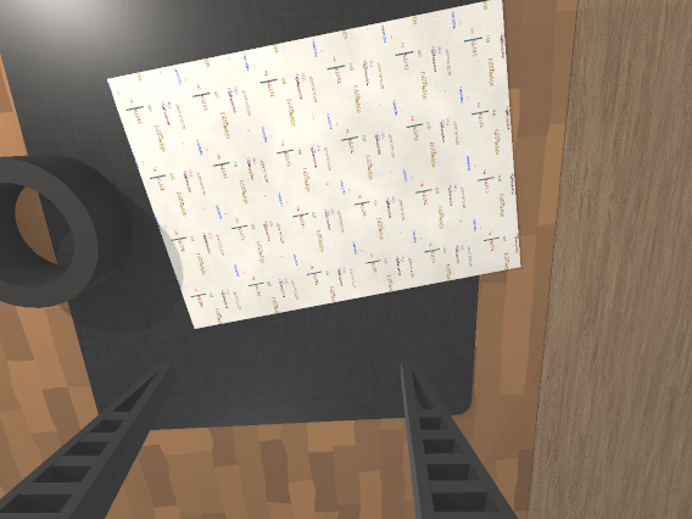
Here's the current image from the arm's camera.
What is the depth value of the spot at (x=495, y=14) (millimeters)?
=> Approximately 289 mm.
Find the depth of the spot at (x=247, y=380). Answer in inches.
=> 14.9 in, roughly.
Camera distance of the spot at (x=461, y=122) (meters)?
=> It's about 0.311 m away.
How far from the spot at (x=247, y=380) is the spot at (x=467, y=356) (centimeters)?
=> The distance is about 20.9 cm.
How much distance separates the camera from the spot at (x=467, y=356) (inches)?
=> Maybe 14.6 in.
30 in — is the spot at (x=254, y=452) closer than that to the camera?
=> Yep
